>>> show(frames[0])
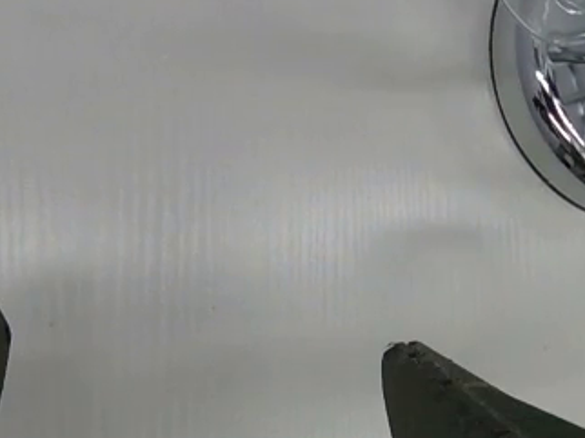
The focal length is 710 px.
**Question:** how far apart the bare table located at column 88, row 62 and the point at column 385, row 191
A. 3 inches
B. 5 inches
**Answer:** B

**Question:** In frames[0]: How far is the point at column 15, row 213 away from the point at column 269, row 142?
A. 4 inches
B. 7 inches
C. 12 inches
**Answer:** A

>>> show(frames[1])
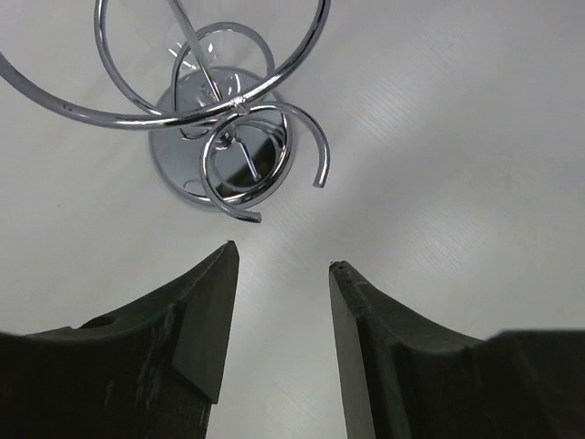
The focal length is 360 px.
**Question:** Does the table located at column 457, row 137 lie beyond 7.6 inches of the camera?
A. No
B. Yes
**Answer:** B

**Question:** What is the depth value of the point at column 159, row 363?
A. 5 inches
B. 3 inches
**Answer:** B

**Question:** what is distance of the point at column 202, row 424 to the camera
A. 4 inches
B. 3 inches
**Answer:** A

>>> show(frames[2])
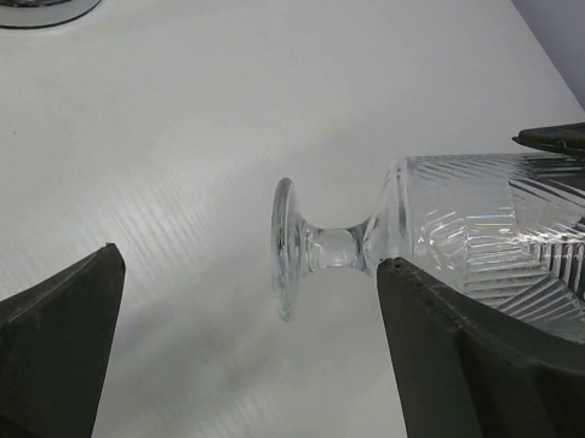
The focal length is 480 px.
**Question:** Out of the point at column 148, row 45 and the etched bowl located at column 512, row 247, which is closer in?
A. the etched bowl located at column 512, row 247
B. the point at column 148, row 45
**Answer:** A

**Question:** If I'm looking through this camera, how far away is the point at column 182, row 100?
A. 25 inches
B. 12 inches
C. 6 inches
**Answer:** B

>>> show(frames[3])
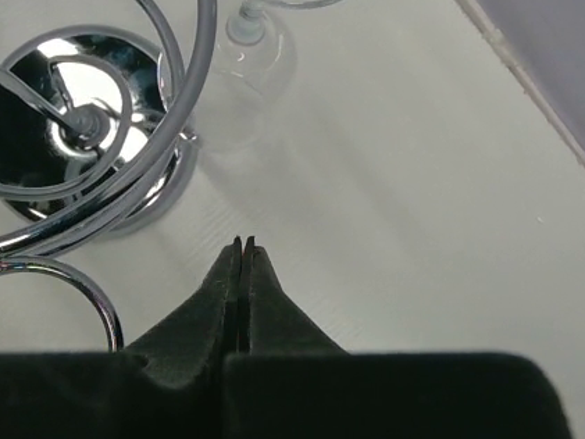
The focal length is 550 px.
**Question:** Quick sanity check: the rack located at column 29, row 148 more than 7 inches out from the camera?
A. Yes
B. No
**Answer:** A

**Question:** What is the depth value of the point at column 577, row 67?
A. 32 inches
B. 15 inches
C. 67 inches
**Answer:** B

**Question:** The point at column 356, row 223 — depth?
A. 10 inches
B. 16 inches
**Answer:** B

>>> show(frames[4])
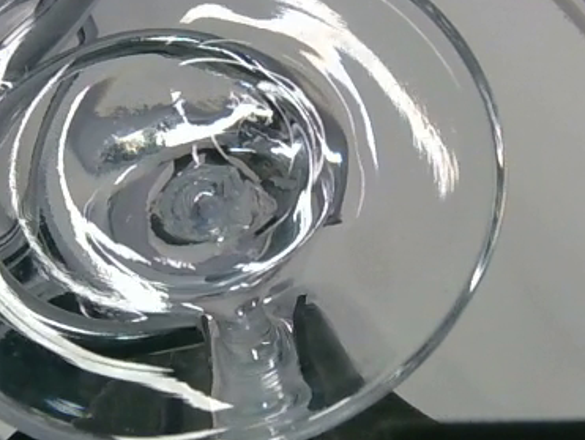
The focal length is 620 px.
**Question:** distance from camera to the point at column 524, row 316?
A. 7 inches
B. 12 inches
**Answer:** B

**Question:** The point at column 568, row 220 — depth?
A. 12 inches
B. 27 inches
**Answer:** A

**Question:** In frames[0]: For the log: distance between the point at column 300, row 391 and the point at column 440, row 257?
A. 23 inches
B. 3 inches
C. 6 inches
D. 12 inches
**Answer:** B

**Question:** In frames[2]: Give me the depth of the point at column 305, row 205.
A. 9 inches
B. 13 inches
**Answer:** B

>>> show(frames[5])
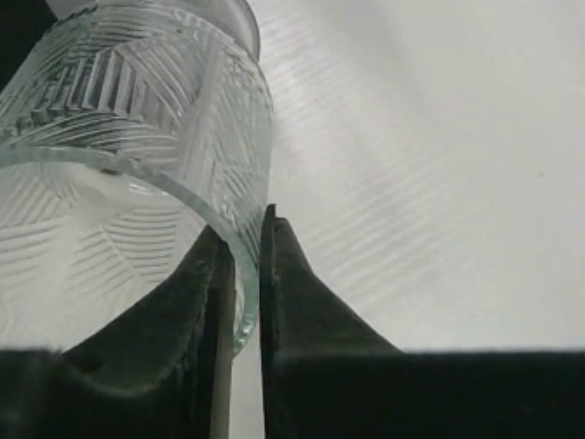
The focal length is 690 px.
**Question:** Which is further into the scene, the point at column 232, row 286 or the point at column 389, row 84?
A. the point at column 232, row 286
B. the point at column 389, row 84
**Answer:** B

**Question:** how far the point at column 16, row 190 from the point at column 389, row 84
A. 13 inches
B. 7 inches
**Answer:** B

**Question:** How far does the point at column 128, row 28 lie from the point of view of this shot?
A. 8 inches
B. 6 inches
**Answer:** B

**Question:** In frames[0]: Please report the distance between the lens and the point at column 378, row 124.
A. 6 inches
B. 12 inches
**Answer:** B

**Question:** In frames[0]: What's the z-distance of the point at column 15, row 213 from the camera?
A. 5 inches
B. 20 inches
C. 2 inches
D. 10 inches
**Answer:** D

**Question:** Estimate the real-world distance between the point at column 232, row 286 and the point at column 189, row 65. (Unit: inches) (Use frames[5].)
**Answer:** 2 inches.

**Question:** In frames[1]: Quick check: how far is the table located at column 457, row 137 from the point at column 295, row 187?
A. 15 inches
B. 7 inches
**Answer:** B

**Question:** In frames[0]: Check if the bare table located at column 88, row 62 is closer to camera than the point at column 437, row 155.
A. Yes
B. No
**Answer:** A

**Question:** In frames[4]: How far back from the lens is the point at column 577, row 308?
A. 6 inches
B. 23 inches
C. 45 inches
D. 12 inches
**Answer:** D

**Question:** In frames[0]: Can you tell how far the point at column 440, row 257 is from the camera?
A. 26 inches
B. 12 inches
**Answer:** B

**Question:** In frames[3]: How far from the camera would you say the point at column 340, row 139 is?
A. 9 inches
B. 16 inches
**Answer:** B

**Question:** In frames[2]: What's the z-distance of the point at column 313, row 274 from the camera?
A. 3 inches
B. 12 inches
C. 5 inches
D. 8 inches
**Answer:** B

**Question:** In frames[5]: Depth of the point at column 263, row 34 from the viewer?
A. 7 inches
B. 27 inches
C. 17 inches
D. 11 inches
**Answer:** D

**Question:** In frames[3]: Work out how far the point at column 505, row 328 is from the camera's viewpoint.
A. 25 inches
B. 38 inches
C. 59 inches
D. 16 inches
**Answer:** D

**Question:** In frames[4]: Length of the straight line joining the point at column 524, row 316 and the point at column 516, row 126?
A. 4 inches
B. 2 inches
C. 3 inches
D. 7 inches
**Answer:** A

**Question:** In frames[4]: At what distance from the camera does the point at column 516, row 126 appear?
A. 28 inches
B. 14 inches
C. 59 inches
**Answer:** B

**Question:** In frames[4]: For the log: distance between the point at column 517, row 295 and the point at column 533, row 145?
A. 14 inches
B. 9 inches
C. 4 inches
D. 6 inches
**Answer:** C

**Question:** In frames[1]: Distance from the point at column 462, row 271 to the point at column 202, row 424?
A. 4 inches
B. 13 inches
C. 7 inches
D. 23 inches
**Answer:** B

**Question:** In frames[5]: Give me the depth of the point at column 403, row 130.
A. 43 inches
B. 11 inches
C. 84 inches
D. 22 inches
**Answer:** B

